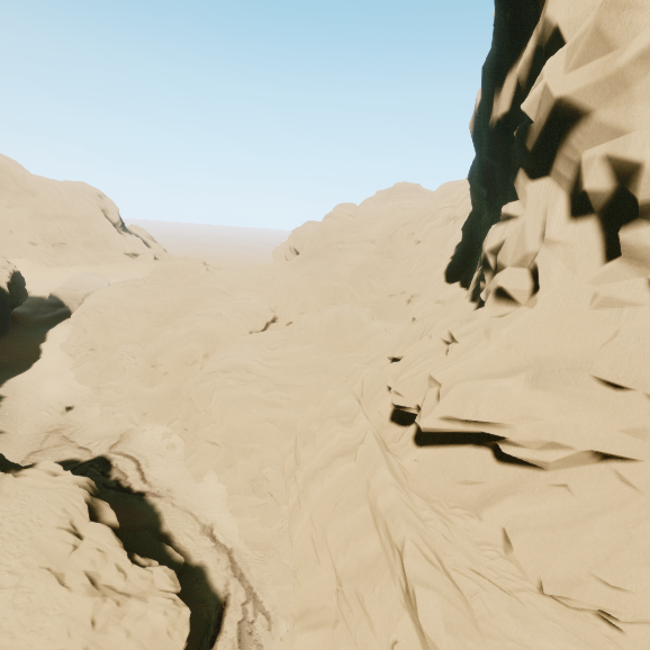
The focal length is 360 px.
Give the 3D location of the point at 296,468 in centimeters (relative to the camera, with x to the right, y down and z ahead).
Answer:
(-105, 523, 1297)

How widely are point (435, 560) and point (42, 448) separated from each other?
132 ft

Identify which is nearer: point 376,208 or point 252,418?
point 252,418

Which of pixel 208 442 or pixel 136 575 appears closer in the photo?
pixel 136 575

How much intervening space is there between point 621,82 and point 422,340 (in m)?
7.71

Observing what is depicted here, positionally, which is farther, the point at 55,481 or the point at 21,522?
the point at 55,481

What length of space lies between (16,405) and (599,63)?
180 feet

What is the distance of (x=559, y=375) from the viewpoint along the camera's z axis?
7.94m

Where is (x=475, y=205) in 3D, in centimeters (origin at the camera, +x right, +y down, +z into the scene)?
(682, -544, 1670)

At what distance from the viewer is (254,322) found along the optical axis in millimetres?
38862

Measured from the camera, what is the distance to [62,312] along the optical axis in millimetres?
65763

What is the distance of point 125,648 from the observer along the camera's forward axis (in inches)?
594

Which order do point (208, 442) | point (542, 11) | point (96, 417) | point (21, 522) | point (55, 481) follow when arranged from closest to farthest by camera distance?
1. point (542, 11)
2. point (21, 522)
3. point (55, 481)
4. point (208, 442)
5. point (96, 417)

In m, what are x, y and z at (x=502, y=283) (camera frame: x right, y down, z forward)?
(4.50, -1.04, 9.30)

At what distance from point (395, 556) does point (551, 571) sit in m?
3.21

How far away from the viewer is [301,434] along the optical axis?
12.6 metres

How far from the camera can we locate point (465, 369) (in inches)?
349

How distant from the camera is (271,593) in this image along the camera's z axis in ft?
72.9

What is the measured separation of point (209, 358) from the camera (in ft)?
124

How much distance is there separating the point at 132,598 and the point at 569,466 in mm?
20263

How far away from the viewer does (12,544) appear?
17103 mm

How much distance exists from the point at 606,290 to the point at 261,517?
1031 inches

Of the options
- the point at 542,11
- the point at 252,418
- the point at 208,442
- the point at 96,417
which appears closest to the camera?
the point at 542,11
